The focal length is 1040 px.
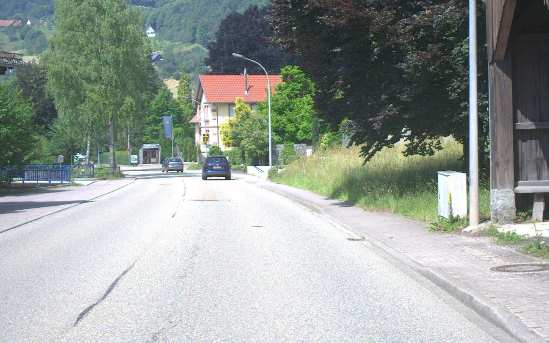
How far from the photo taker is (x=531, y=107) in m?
17.5

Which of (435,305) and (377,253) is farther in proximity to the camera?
(377,253)

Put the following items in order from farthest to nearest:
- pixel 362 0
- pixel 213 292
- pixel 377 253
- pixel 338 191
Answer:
pixel 338 191 > pixel 362 0 > pixel 377 253 > pixel 213 292

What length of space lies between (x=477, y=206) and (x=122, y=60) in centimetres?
5859

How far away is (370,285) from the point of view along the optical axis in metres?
12.1

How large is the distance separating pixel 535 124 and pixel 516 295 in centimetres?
767

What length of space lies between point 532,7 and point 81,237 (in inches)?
351

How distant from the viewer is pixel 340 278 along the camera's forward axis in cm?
1271

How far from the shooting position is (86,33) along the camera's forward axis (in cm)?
7672

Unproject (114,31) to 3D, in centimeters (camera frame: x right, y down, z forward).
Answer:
(-1152, -999, 7493)

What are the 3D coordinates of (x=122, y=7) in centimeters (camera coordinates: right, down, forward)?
(-1081, -1156, 7399)

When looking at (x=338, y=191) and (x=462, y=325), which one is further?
(x=338, y=191)

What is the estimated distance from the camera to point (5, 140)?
53.6 metres

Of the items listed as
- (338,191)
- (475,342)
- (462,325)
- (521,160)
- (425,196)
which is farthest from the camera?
(338,191)

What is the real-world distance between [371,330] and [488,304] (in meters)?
1.53

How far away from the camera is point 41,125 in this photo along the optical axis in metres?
53.8

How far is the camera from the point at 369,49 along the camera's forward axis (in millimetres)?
23641

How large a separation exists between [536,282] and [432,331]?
2583 mm

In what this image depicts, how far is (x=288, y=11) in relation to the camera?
23.7m

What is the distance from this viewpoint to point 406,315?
9813 millimetres

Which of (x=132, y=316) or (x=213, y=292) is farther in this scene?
(x=213, y=292)

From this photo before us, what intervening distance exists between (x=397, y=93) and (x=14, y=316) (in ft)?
50.0

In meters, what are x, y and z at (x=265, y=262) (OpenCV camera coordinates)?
(-0.13, 1.25, 14.44)
